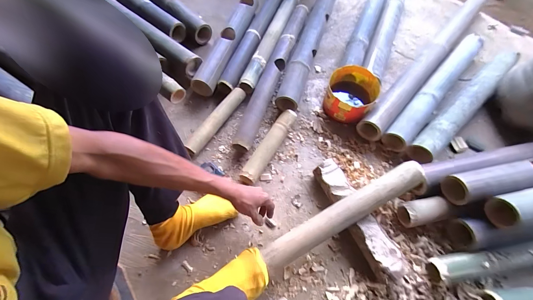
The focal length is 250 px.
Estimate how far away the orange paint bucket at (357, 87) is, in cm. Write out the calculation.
Endpoints: (324, 94), (379, 94)
Actual size ≈ 17.3 cm
Size in pixels = 379 − 324 = 55 px
Depth = focal length × actual size ÷ size in pixels = 250 × 17.3 ÷ 55 = 78.6 cm
